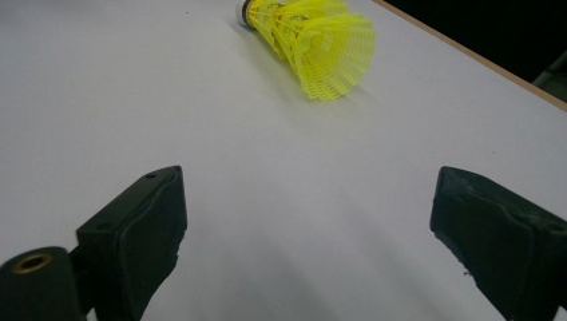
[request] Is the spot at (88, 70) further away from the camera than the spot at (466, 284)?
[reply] yes
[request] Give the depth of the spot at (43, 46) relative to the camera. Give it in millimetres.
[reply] 199 mm
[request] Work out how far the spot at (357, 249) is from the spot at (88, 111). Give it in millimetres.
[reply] 169 mm
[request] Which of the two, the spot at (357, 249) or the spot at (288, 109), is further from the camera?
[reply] the spot at (288, 109)
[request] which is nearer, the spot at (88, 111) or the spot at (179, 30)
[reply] the spot at (88, 111)
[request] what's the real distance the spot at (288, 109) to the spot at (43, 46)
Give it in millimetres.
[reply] 175 mm
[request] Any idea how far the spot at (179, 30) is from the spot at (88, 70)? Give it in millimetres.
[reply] 91 mm
